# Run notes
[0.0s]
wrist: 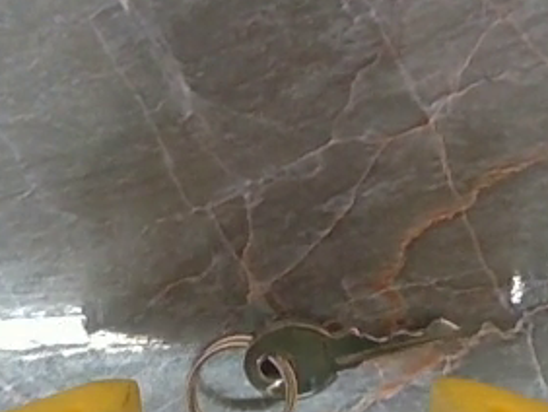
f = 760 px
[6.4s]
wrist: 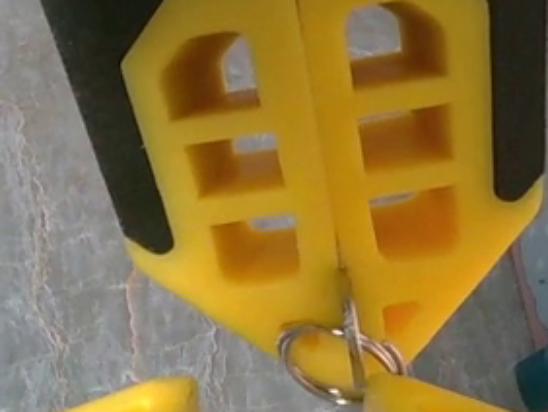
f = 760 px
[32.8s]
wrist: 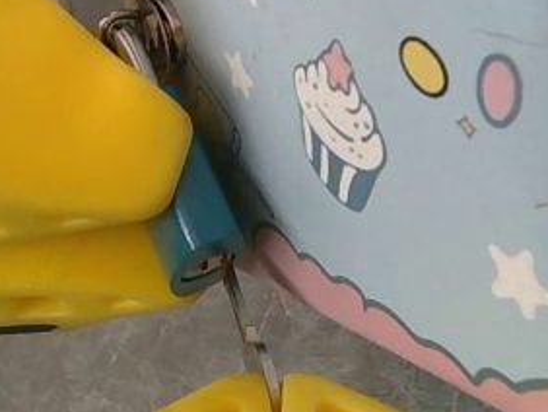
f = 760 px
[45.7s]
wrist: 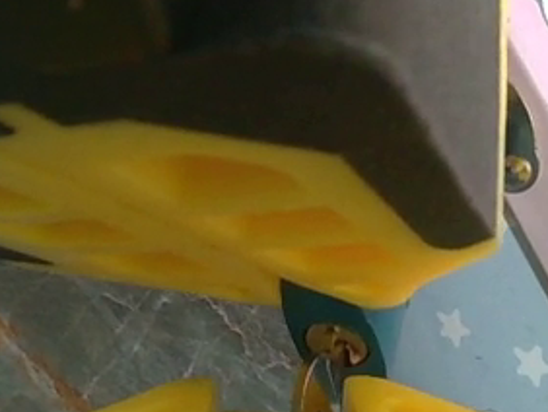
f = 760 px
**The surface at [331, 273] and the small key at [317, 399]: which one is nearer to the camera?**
The surface at [331, 273]

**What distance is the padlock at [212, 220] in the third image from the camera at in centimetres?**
About 10 cm

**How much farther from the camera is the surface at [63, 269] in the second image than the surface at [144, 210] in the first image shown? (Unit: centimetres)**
25 cm

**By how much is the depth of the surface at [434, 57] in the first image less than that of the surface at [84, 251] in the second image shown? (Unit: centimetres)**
26 cm

